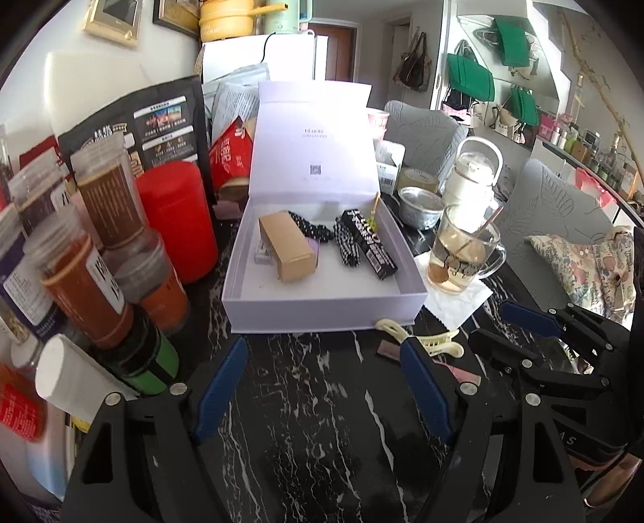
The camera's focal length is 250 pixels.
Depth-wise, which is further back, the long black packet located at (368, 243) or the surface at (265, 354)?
long black packet located at (368, 243)
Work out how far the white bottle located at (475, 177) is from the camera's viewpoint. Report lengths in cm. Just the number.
35.8
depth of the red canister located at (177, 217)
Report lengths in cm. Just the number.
24.8
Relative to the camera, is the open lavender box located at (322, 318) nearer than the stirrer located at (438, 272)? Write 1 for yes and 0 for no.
1
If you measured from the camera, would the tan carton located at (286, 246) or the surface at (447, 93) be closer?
tan carton located at (286, 246)
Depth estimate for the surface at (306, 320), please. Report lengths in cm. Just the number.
26.3
